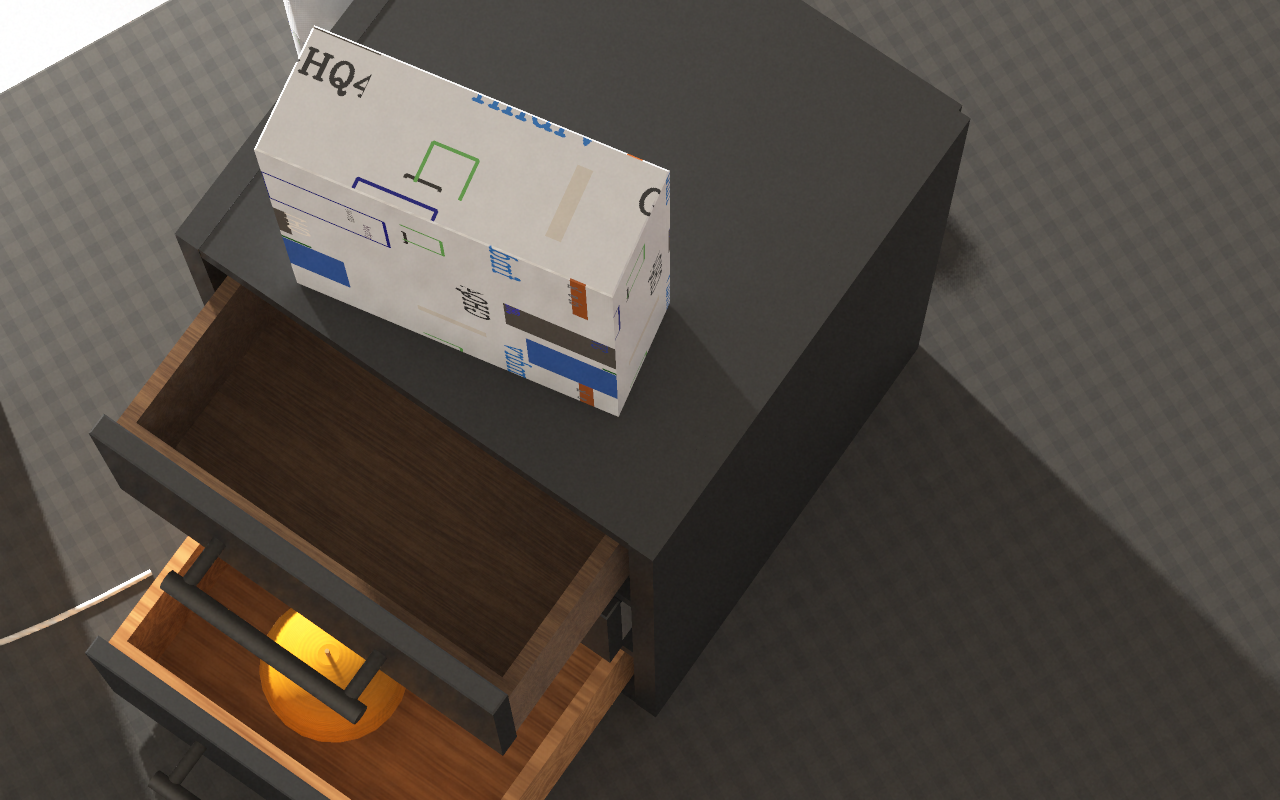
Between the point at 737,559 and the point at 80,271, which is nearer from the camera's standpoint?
the point at 737,559

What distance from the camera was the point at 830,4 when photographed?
2.335 meters

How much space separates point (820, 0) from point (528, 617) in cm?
54.4

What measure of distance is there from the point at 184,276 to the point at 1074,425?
530 millimetres

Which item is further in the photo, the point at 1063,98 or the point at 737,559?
the point at 1063,98

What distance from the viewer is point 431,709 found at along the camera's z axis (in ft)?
7.248

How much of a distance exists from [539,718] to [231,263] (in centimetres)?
44.4

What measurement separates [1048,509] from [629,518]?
19.16 inches

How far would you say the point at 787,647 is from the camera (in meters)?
2.234

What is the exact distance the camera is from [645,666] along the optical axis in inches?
82.48

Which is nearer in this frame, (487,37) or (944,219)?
(487,37)

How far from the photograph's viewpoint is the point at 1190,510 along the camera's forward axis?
2.253 metres

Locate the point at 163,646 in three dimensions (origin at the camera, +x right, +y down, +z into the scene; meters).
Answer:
(-0.271, 0.140, 2.209)

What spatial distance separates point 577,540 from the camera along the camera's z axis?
196.2 cm

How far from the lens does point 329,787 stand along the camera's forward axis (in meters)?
2.105

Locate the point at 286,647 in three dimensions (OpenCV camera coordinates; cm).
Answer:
(-19.5, 13.7, 214.7)

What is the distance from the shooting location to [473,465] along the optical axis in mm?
1972
